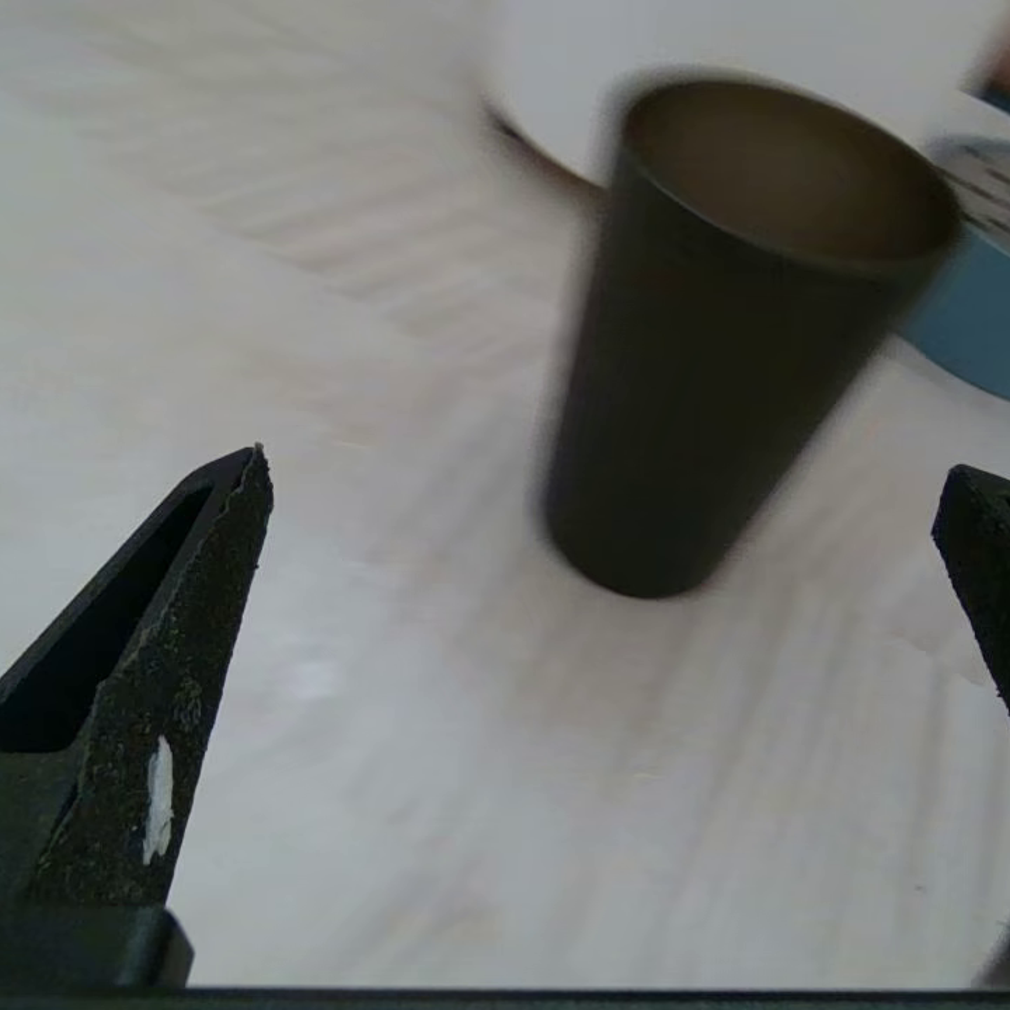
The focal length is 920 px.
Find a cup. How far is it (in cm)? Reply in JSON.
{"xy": [732, 338], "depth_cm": 19.0}
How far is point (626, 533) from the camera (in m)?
0.245
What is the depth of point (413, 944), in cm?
18.6
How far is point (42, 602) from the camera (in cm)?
22.4
